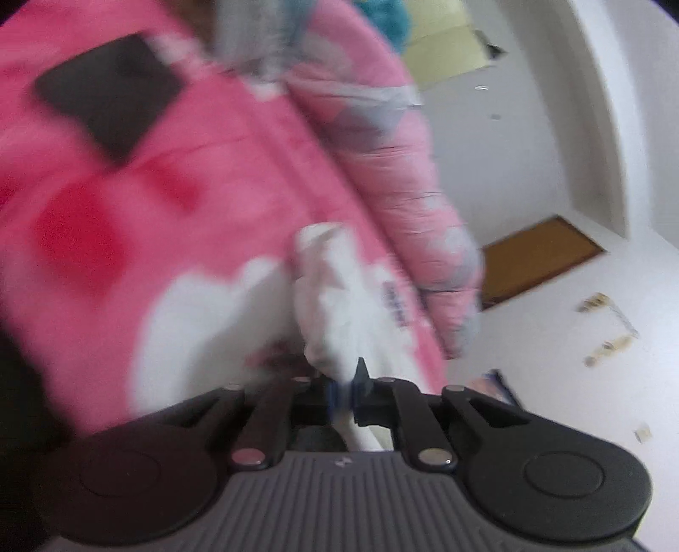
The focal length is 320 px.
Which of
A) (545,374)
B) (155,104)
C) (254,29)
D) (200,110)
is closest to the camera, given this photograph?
(155,104)

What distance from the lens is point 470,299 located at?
1197mm

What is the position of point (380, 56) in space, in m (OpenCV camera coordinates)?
(0.085, -0.520, 0.563)

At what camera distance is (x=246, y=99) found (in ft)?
1.152

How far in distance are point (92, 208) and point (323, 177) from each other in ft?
1.686

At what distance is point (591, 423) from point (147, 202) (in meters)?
1.920

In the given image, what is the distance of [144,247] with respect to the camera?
0.411ft

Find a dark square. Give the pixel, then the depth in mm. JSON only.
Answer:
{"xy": [110, 88], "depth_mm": 115}

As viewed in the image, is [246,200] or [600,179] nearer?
[246,200]

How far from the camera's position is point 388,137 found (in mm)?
653

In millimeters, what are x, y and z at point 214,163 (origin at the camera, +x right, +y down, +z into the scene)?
(-99, -98, 218)

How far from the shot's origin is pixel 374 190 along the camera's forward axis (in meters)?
0.746

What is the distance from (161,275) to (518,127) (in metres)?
3.119

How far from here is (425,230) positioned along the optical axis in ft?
2.784

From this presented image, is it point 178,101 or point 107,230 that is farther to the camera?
point 178,101

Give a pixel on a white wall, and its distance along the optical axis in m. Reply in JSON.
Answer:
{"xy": [530, 140], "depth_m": 2.341}

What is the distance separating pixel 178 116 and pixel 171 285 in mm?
145

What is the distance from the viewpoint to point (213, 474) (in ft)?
0.168

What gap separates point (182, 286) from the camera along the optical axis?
0.473 ft
